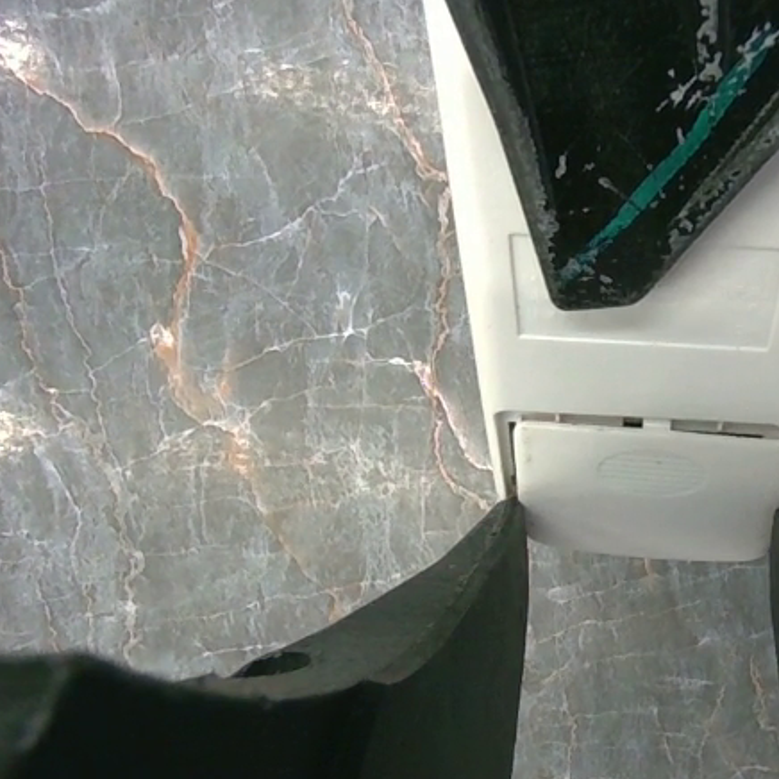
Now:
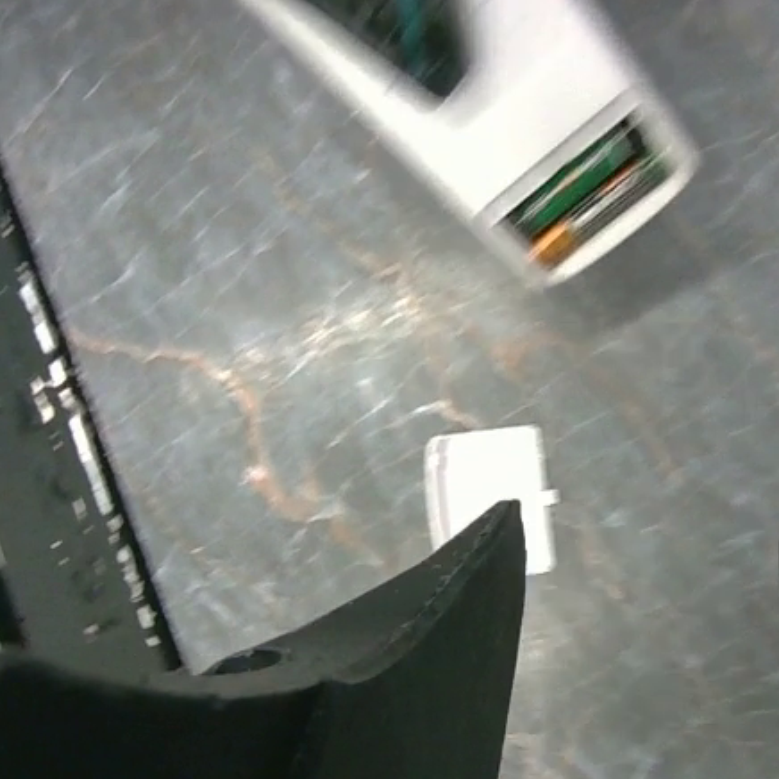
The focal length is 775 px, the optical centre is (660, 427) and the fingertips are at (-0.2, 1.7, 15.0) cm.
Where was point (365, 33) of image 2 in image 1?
out of view
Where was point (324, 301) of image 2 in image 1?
[337, 171]
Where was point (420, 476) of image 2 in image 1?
[359, 436]
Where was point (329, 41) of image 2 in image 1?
out of view
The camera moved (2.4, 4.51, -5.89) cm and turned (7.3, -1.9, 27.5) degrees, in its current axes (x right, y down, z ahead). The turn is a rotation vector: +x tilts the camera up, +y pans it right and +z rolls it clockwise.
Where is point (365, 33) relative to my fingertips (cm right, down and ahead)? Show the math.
Same point in image 1: out of view, so can't triangulate
Depth by eye ~ 15.5 cm
Right of the camera ~ -6.0 cm
Down from the camera ~ -8.0 cm
Offset = (right, down, depth) - fingertips = (-6.0, -8.0, 15.5) - (-0.2, 1.7, 15.0) = (-5.8, -9.7, 0.5) cm
Between the fingers? no
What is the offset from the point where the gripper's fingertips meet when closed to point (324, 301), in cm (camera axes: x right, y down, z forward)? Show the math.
Same point in image 1: (337, 171)
Lens distortion: small
Without the rotation = (337, 171) rotated by (-7.3, 1.9, -27.5) degrees = (316, 440)
Parallax in y = 440 - 301 = 139 px
Pixels from centre = 440 - 427 = 13 px
Depth = (focal length * move down - pixels from centre * move ahead) / parallax = (775 * 4.51 - 13 * (-5.89)) / 139 = (3495.25 - (-76.57)) / 139 = 3571.82 / 139 = 25.7 cm
Right of the camera ~ -11.3 cm
Down from the camera ~ -4.3 cm
Offset = (right, down, depth) - fingertips = (-11.3, -4.3, 25.7) - (-0.2, 1.7, 15.0) = (-11.1, -6.0, 10.7) cm
Between the fingers? no
